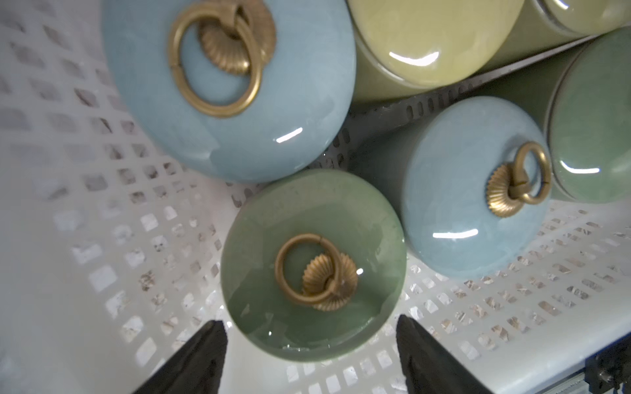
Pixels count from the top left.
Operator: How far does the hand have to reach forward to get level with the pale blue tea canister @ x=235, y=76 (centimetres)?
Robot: 0.9 cm
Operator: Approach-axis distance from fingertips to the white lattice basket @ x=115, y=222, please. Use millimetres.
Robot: 11 mm
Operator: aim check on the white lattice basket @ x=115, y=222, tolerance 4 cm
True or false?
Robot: false
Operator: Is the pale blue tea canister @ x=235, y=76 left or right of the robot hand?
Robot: left
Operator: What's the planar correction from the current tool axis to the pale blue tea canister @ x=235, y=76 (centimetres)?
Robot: left: 2.2 cm and up: 9.0 cm
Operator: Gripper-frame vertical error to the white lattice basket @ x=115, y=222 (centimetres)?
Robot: up: 4.4 cm
